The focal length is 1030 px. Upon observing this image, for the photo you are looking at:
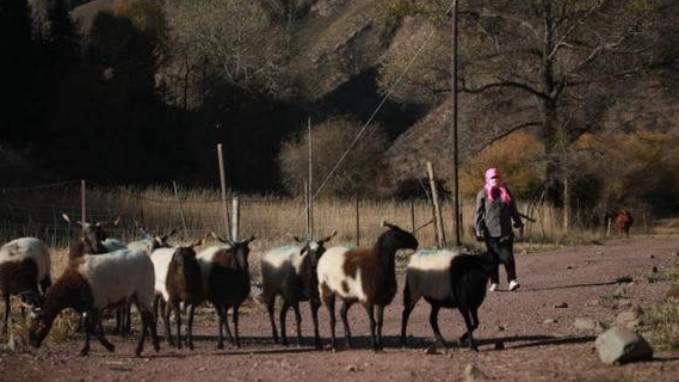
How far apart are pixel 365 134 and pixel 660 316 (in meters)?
40.9

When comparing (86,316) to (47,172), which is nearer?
(86,316)

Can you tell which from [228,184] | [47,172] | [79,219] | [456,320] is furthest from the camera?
[228,184]

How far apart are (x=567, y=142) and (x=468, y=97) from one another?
3.76m

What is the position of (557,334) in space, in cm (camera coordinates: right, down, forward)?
(256, 168, 1200)

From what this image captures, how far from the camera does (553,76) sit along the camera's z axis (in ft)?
107

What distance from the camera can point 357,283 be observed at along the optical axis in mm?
11675

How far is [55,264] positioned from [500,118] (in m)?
18.4

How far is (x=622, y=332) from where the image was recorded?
30.7 ft

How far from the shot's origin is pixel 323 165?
166 feet

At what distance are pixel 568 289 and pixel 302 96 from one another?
1967 inches

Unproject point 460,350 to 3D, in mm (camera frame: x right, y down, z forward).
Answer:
(1323, 1748, 11266)

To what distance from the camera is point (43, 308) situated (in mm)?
11561

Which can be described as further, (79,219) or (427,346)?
(79,219)

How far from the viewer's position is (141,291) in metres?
11.8

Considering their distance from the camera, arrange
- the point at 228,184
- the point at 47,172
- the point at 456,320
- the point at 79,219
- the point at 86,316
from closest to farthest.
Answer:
the point at 86,316 → the point at 456,320 → the point at 79,219 → the point at 47,172 → the point at 228,184

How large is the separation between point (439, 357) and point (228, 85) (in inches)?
2060

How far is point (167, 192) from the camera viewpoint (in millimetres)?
39130

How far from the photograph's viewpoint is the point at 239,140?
60.3 m

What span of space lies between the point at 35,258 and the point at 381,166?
1541 inches

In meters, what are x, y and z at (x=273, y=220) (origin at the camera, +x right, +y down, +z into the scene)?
(-1.75, 0.78, 27.42)

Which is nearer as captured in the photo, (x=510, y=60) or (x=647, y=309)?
(x=647, y=309)

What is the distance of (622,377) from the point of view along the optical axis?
28.5 ft
